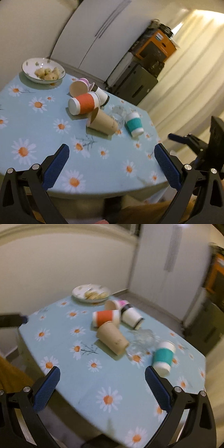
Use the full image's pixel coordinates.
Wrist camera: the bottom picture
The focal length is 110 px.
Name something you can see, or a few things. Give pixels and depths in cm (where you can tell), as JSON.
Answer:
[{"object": "clear glass", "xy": [142, 338]}, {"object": "plain brown cup", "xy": [113, 339], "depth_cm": 29.8}, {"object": "teal-sleeved cup", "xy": [163, 357], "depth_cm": 27.7}, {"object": "daisy-print blue cloth", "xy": [85, 386], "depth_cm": 24.1}, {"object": "pink cup", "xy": [117, 304], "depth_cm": 40.3}, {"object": "orange-sleeved cup", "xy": [105, 318], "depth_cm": 35.4}]

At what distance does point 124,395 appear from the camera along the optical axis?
24.1 cm

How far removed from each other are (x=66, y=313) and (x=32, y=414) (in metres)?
0.440

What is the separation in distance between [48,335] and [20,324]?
0.250m

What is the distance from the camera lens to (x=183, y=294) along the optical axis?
3.777ft

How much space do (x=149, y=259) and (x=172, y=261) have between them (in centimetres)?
33.6

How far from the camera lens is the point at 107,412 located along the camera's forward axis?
0.669 feet

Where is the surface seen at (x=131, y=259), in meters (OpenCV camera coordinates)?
(0.316, -1.126, 1.239)

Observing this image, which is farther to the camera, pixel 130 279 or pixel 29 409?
pixel 130 279

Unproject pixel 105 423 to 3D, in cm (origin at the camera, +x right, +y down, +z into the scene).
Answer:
(-1.0, 20.1, 18.3)

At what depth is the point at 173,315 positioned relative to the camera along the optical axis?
141.9cm

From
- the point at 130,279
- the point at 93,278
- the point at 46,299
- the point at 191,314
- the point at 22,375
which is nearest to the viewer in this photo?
the point at 22,375

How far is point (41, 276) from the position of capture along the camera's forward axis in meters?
0.517

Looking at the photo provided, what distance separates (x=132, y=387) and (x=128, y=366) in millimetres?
66

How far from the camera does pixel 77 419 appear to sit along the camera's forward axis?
45.3 cm

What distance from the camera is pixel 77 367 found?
10.67 inches

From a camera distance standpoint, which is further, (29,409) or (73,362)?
(73,362)

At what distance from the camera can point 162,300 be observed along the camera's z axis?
4.639ft
